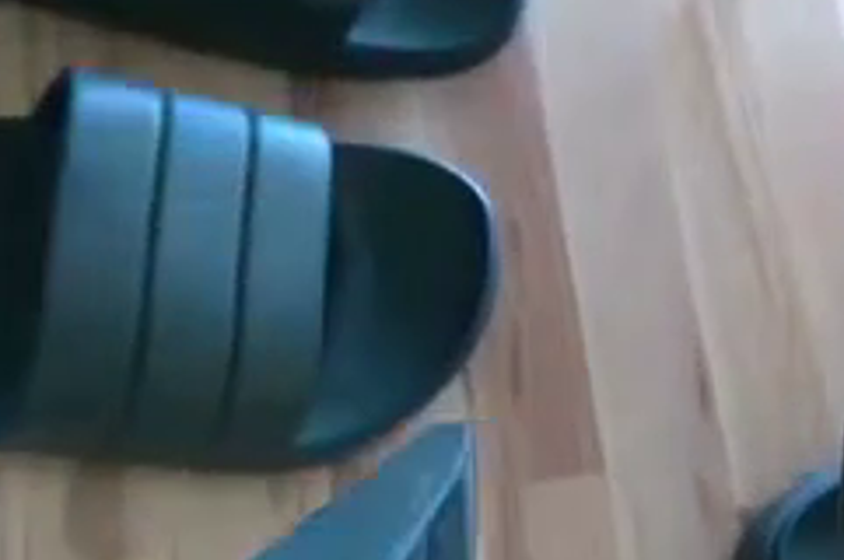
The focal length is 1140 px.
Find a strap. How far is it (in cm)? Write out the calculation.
Location: (99, 113)
Endpoints: (77, 453), (102, 80)
Size in the image = √((102 − 77)² + (453 − 80)²) = 374 px
Real size ≈ 9.5 cm
Distance from the camera = focal length × real size ÷ size in the image = 1140 × 9.5 ÷ 374 = 29.0 cm
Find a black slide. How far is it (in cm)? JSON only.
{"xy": [131, 274], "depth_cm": 27.6}
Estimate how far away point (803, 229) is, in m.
0.423
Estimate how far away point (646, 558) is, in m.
0.364
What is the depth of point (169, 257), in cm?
28.2
